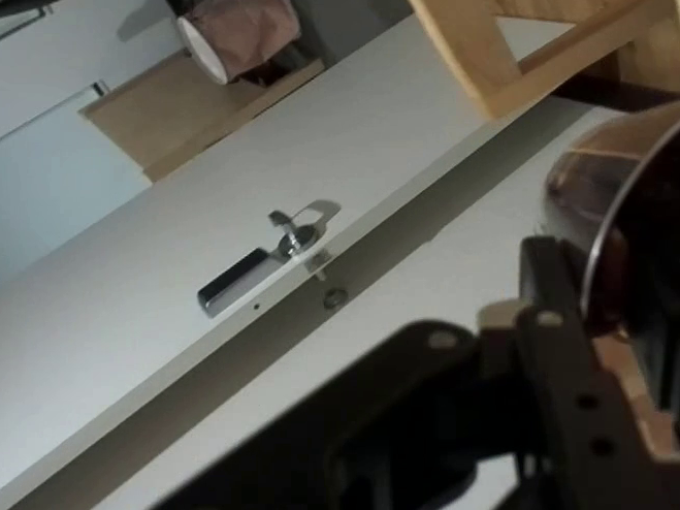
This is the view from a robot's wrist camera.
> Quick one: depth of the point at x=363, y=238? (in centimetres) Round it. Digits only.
171
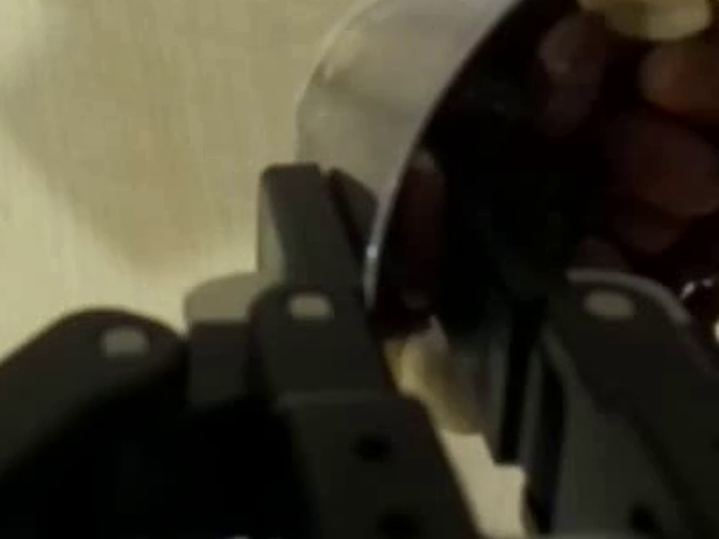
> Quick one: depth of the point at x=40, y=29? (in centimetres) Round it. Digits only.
39
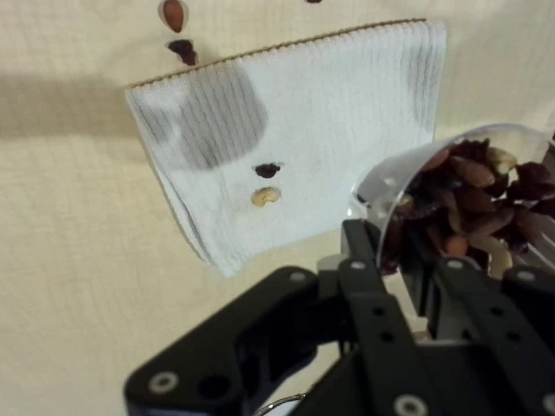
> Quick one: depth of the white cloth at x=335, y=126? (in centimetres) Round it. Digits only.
33
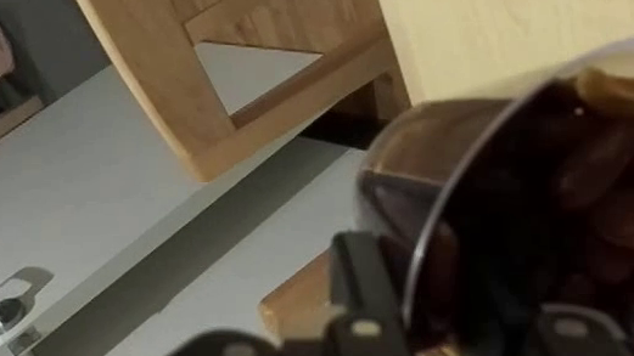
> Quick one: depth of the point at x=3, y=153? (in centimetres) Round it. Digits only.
227
